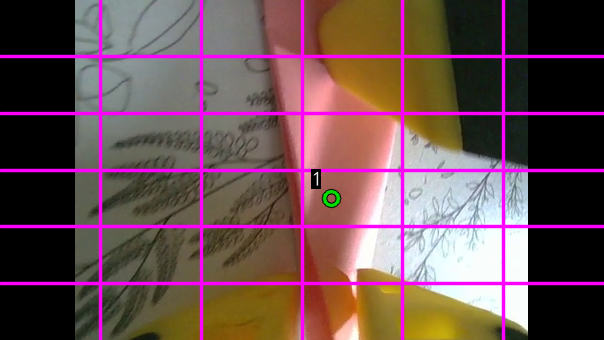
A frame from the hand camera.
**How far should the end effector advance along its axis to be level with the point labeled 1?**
Roughly 1.4 cm ahead of the tips.

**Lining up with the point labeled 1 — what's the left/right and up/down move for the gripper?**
Move 0.1 cm to the right and 1.8 cm up.

